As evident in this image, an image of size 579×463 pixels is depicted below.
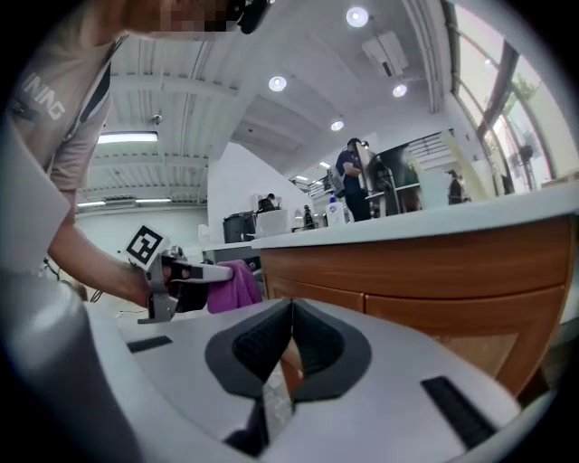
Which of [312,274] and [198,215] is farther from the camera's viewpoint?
[198,215]

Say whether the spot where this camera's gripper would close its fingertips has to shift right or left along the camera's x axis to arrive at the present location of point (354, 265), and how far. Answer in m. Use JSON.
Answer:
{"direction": "right", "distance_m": 0.093}

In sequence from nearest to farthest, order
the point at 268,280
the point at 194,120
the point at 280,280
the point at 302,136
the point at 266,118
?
the point at 280,280 → the point at 268,280 → the point at 194,120 → the point at 266,118 → the point at 302,136

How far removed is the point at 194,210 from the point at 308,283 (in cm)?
620.7

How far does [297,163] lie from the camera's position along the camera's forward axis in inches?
307.43

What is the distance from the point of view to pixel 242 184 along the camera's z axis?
363.5 cm

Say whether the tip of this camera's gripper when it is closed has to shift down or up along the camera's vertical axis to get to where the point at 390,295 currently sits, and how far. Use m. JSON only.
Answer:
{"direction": "down", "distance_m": 0.027}

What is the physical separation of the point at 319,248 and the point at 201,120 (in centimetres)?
286.2

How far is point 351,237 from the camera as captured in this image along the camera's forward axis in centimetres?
16.7

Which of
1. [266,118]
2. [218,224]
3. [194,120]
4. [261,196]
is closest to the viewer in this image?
[194,120]

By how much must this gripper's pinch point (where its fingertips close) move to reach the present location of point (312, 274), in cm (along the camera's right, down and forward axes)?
(4.2, 2.3, 13.5)

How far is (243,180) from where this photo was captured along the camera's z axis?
369.9cm

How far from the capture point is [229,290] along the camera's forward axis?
0.720ft

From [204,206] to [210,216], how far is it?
330.5cm

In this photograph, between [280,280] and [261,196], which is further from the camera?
[261,196]

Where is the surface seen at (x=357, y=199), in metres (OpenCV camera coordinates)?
(0.734, -0.378, 1.448)

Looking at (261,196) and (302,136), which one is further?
(302,136)

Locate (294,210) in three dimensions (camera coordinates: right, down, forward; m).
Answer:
(0.042, -0.816, 4.935)

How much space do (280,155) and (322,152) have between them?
8.880 feet

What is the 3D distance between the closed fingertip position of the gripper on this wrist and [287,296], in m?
0.23

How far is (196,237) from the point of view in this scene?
4.73m

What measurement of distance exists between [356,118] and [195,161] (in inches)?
264.63

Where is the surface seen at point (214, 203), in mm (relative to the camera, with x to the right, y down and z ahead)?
(-1690, -618, 2671)

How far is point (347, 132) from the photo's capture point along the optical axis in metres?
5.46

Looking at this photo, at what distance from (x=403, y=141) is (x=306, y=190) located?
5.59 meters

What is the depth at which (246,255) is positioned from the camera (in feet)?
2.98

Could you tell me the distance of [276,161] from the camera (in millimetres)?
7838
